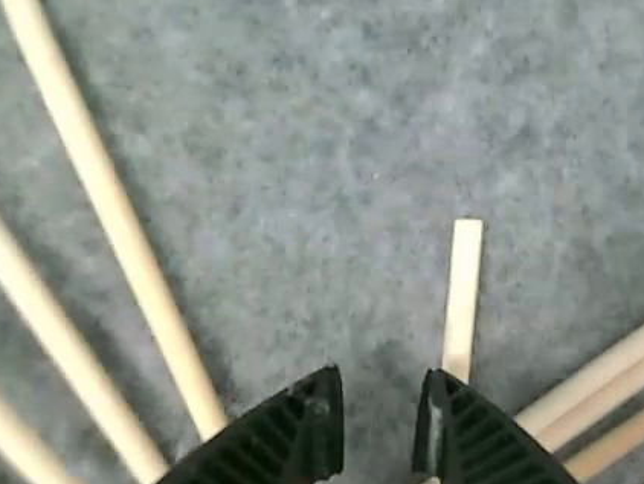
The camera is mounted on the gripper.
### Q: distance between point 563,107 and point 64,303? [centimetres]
10.4 cm

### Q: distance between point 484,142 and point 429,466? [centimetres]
6.4 cm

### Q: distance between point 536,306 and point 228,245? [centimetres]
6.5 cm

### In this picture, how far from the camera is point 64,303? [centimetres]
13.5 cm

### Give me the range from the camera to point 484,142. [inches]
5.4 in

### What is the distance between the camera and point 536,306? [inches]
5.6 in

